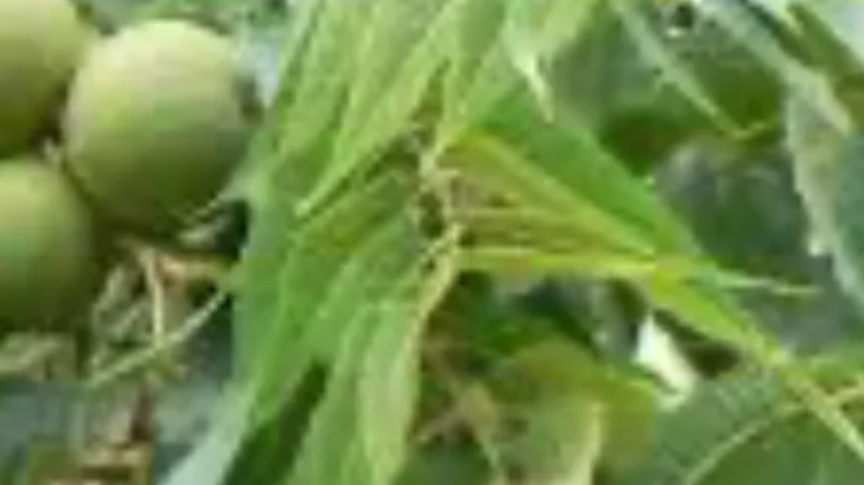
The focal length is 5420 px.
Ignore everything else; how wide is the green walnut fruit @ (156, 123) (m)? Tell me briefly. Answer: Approximately 0.05 meters.
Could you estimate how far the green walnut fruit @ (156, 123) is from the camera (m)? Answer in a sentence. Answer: I'd say 1.24 meters.
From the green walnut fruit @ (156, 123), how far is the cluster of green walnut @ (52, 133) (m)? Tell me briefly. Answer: About 0.06 meters.
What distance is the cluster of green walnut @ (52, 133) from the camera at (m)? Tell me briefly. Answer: 1.29 meters or so.
